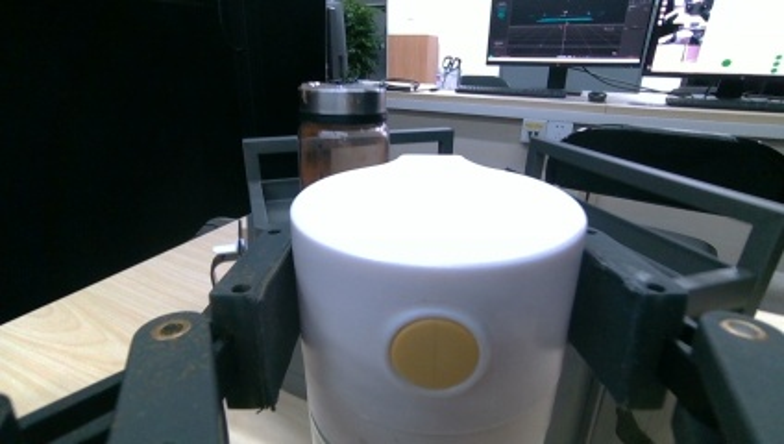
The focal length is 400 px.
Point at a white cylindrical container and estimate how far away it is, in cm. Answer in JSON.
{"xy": [437, 239], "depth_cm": 6.9}
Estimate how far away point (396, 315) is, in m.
0.067
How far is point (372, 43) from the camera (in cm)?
368.2
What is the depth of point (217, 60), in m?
1.533
